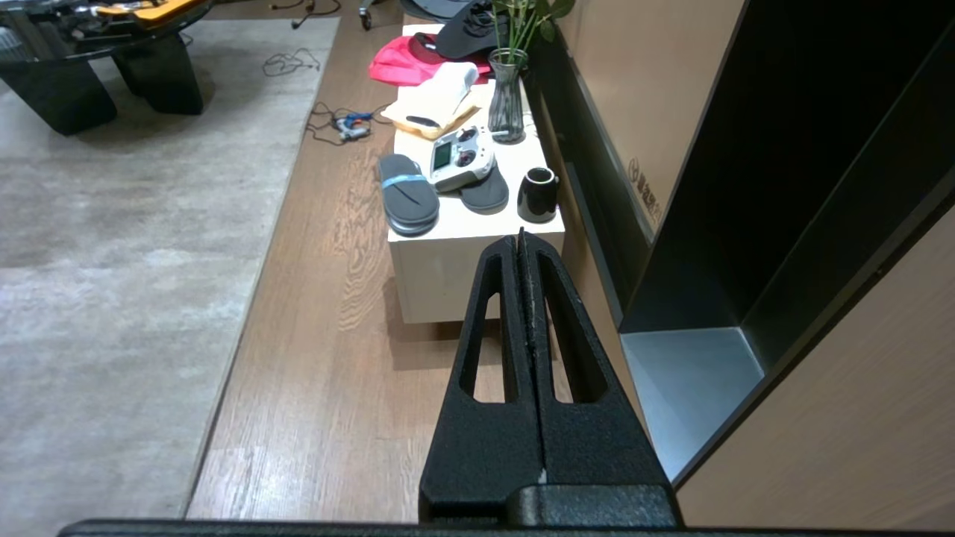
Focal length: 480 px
The object referred to as the black cup located at (539, 195) is roughly 121 mm long.
The distance from the camera to the white bench located at (448, 277) is 1111 mm.
Width-wise, the black cup located at (539, 195) comes in at 81 mm.
Straight-line distance, the black cup located at (539, 195) to the white bench located at (448, 277): 282 mm.
